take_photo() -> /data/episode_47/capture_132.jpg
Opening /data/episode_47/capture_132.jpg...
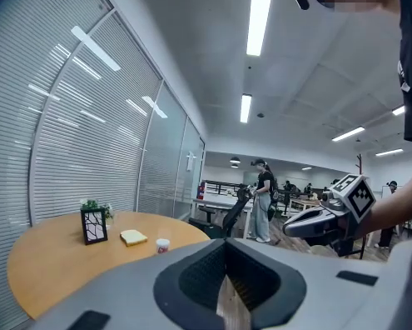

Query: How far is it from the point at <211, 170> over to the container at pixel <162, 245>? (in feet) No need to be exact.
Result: 15 feet
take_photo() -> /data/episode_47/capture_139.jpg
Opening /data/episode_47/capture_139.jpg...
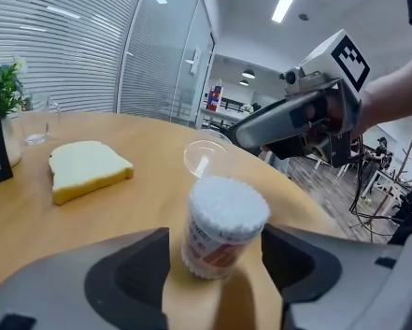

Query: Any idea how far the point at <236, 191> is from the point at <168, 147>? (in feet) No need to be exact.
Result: 1 foot
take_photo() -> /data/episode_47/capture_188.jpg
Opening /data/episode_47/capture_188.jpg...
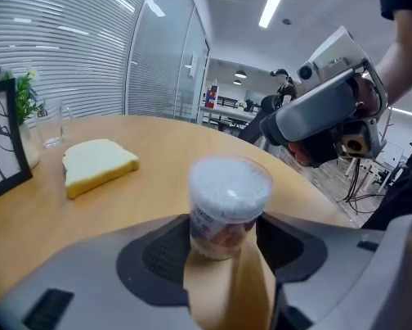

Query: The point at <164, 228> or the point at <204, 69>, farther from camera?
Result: The point at <204, 69>
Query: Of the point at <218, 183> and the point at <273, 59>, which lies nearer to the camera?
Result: The point at <218, 183>
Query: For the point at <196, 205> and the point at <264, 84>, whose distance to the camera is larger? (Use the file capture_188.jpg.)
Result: The point at <264, 84>
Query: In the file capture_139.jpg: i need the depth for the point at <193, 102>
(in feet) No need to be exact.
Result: 9 feet
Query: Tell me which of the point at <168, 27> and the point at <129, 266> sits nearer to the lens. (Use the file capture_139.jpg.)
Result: The point at <129, 266>
